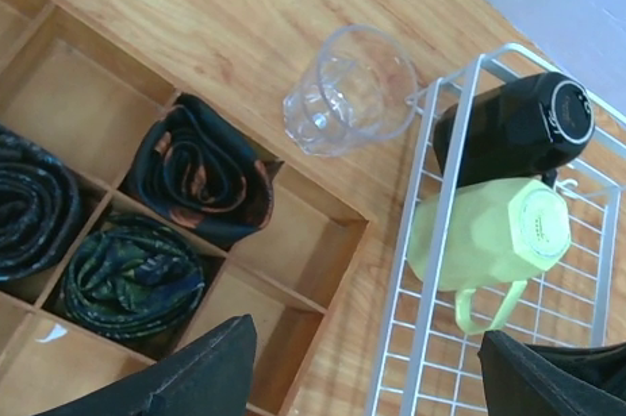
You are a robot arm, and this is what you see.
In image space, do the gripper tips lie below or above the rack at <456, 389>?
above
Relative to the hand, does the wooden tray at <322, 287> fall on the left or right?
left
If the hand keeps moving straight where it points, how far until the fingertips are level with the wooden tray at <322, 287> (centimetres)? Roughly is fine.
18 cm
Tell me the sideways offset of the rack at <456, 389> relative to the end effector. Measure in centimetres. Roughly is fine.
right 8 cm
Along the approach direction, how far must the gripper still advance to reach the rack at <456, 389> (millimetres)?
159 mm
